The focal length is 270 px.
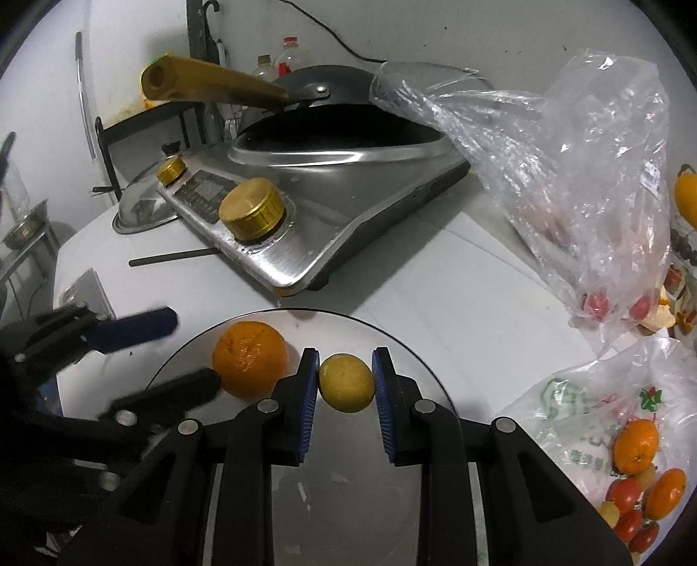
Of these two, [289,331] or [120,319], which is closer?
[120,319]

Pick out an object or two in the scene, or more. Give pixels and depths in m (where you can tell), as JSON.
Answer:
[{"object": "orange", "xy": [249, 358], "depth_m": 0.124}, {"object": "printed bag", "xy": [580, 392]}, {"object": "clear plastic bag", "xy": [566, 183]}, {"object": "round silver plate", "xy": [346, 479], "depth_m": 0.111}, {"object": "small yellow fruit", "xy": [346, 383], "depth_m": 0.103}, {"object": "steel cooktop", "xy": [314, 218], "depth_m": 0.157}]

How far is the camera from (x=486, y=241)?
0.863 ft

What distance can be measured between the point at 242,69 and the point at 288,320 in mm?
887

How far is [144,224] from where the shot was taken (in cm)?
34.6

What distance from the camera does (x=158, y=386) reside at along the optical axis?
0.08 meters

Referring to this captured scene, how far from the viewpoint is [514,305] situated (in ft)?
0.65

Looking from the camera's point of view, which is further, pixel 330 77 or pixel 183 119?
pixel 183 119

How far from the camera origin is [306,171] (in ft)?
0.68

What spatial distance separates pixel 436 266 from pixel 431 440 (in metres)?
0.19

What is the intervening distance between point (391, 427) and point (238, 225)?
0.13 metres

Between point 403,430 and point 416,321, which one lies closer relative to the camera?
point 403,430

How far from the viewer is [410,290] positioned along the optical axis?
0.707 ft

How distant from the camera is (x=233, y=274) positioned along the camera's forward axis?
0.24 metres

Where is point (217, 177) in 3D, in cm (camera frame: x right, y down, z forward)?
(-12.8, -10.8, 23.3)

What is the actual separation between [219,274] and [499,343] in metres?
0.25

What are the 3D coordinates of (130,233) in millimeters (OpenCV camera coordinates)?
(-352, -84, 331)

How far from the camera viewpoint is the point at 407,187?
179 mm
